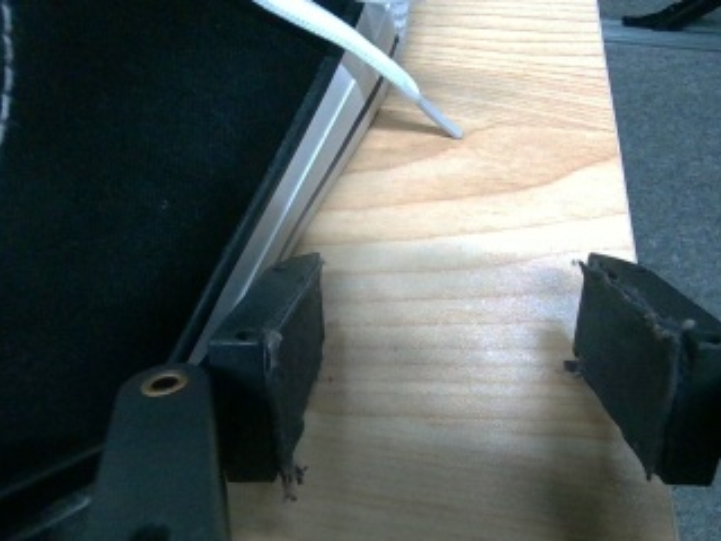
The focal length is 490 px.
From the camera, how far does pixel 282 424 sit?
70 mm

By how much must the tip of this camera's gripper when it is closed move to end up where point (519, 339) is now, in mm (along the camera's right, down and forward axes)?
(19, 7, 0)

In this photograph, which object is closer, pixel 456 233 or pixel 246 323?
pixel 246 323

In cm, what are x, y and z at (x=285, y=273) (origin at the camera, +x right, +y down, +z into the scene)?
(-1.3, 0.1, 8.8)

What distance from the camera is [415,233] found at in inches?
4.99

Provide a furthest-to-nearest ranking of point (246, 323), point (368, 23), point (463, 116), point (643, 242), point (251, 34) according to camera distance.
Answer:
point (643, 242) > point (463, 116) > point (368, 23) > point (251, 34) > point (246, 323)

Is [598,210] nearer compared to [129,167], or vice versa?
[129,167]

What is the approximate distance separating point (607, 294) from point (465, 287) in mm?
42

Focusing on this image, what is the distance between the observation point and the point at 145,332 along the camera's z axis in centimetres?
8.5

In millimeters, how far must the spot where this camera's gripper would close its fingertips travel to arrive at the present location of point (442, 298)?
7

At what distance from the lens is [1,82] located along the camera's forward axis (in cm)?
6.3

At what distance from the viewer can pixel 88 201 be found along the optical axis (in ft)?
0.241

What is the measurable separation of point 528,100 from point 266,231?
3.76 inches

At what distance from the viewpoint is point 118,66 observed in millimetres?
75

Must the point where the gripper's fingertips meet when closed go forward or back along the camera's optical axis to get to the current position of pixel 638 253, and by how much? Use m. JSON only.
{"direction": "forward", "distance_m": 0.681}

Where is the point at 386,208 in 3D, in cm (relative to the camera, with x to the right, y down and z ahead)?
(0.7, -1.7, 13.1)

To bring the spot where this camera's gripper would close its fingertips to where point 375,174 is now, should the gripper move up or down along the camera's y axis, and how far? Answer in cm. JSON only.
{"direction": "up", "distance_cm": 3.5}

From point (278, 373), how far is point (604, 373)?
0.181 ft

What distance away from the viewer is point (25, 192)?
0.067 metres

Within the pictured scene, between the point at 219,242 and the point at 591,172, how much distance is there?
0.330 feet

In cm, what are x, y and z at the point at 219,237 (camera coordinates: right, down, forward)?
(-2.5, -0.6, 9.2)

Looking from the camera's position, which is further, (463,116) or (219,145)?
(463,116)

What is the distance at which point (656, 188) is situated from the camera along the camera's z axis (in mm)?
851

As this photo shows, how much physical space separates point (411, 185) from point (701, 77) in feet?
3.832

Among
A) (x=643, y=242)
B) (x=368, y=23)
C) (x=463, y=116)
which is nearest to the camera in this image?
(x=368, y=23)

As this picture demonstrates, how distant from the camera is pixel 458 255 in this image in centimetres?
12.3

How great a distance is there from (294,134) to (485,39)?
0.311ft
